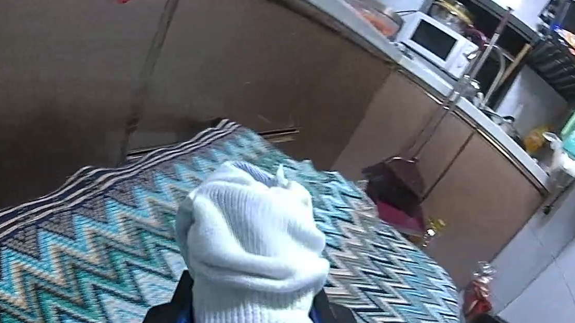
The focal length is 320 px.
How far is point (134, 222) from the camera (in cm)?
34.1
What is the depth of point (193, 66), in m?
0.471
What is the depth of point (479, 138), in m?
1.067
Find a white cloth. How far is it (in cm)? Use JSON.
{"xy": [250, 239], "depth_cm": 9.6}
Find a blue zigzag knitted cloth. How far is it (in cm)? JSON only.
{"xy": [66, 270], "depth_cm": 25.6}
